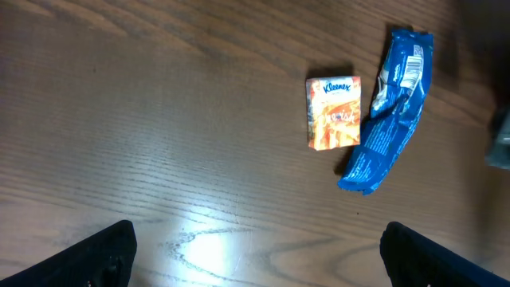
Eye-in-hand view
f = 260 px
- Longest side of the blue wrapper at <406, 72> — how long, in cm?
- approximately 19.3 centimeters
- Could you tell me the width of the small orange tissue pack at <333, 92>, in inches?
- approximately 2.2 inches
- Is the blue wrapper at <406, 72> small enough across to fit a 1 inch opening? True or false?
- false
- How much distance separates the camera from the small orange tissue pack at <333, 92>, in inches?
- approximately 10.3 inches
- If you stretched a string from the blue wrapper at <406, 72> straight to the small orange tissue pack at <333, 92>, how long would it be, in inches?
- approximately 3.4 inches
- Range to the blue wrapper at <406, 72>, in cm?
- approximately 27.2 centimeters
